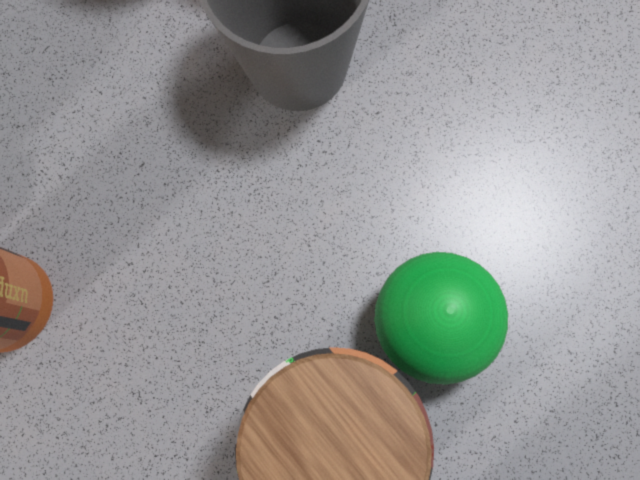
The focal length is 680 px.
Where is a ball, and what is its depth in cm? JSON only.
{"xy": [441, 318], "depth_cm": 31.2}
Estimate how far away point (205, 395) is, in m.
0.37
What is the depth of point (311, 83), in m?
0.36
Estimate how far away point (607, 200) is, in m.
0.39
